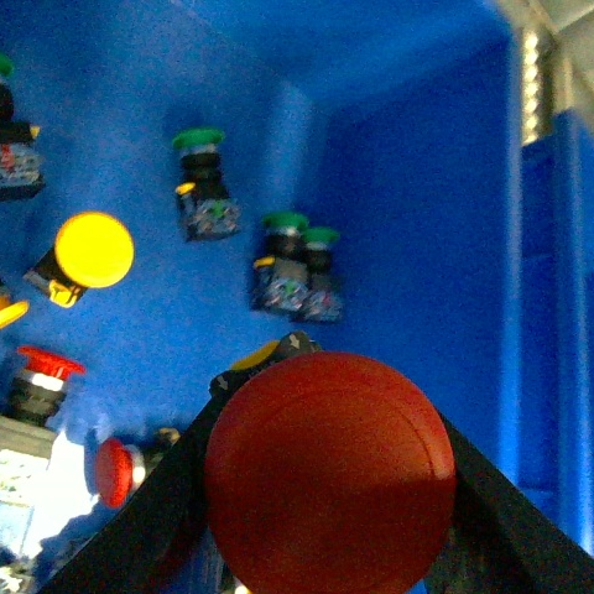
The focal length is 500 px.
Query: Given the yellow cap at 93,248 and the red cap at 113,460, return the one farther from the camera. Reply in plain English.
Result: The red cap is the farther one.
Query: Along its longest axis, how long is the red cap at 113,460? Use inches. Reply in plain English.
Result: That's around 1.4 inches.
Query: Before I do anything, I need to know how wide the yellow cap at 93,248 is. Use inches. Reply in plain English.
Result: Somewhere near 1.4 inches.
